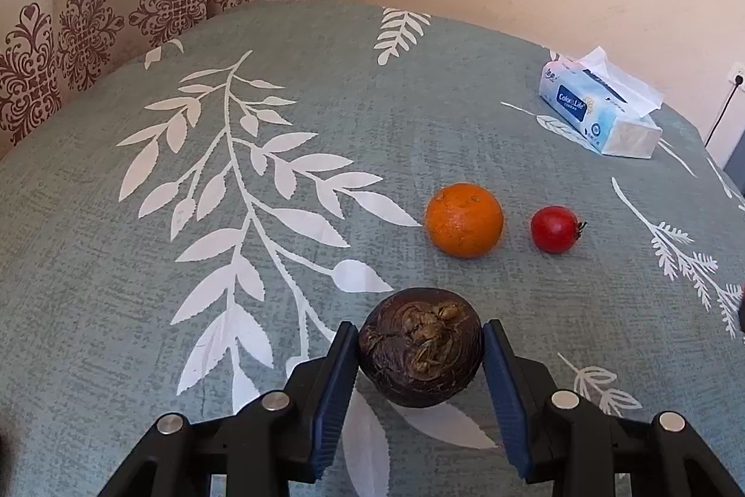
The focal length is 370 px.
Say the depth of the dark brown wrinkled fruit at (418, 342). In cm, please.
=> That's 10.6 cm.
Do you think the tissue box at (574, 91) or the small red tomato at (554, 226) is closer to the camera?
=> It's the small red tomato.
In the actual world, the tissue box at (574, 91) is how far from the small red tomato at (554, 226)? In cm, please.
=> It's about 21.3 cm.
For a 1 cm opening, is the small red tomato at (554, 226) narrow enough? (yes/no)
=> No
